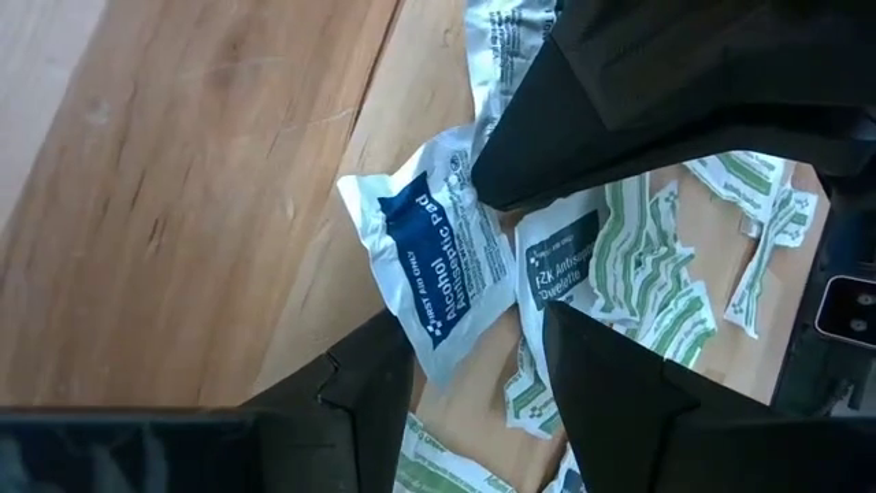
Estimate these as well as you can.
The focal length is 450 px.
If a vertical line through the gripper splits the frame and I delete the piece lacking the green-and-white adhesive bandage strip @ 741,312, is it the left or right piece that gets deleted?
left
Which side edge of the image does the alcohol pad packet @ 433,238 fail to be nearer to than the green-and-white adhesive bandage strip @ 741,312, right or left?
right
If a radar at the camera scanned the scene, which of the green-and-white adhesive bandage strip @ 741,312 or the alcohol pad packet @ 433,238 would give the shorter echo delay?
the alcohol pad packet
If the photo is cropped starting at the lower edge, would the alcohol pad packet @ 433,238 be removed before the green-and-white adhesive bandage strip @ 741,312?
no
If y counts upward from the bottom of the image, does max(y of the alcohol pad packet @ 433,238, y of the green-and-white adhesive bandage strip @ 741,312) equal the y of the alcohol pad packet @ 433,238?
yes
